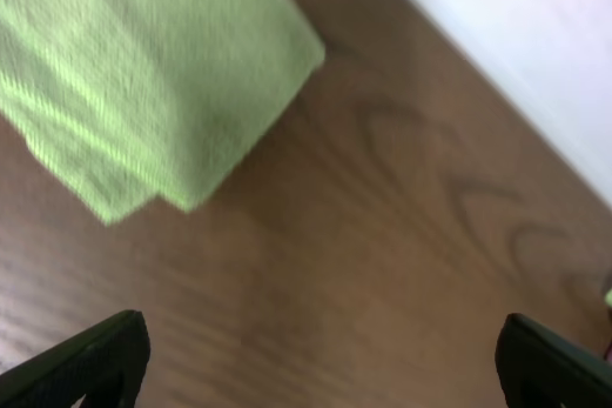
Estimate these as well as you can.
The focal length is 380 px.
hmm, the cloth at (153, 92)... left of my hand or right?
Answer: Left
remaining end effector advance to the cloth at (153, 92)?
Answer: Around 132 mm
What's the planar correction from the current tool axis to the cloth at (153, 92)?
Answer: Left 86 mm and up 34 mm
